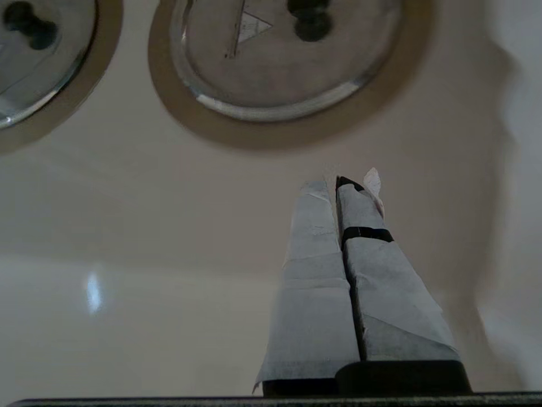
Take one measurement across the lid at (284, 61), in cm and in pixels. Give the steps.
Actual span ≈ 23.3 cm
Opposite edges: (173, 61), (383, 61)
Span in pixels = 383 − 173 = 210 px
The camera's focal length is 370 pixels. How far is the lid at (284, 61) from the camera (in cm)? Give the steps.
Distance = focal length × actual span / span in pixels = 370 × 23.3 / 210 = 41.1 cm
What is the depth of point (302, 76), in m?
0.371
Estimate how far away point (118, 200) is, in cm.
38.7
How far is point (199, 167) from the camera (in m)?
0.377
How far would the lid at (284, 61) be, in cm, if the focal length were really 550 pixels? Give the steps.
Distance = focal length × actual span / span in pixels = 550 × 23.3 / 210 = 61.0 cm
